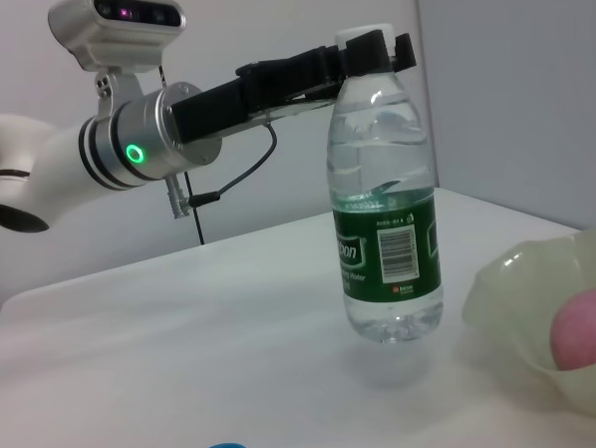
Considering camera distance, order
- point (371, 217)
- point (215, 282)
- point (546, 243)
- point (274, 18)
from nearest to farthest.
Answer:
point (371, 217)
point (546, 243)
point (215, 282)
point (274, 18)

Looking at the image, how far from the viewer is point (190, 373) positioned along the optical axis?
478mm

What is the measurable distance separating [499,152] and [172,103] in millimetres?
466

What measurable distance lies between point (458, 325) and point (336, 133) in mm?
224

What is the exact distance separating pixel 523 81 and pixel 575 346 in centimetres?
38.5

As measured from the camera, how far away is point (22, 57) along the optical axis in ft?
2.337

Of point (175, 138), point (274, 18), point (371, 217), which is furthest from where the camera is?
point (274, 18)

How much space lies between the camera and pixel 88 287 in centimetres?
71.2

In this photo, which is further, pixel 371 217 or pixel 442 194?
pixel 442 194

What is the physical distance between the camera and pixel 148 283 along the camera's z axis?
0.691 m

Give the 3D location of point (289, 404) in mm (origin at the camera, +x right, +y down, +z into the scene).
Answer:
(-6, 124, 414)

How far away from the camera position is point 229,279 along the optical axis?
2.177 ft

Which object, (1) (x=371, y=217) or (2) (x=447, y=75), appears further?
(2) (x=447, y=75)

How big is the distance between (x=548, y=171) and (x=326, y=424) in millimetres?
414

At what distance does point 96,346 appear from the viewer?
554 mm

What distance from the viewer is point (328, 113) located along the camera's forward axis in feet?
2.752

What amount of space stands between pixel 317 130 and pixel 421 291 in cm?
52.5

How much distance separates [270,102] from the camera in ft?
1.145

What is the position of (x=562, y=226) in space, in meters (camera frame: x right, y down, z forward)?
(0.284, 0.003, 0.649)

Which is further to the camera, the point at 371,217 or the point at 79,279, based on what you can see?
the point at 79,279

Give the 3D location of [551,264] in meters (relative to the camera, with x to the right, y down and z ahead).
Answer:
(0.192, 0.031, 0.456)

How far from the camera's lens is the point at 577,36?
1.873 feet

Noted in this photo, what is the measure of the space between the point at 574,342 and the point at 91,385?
0.358 metres
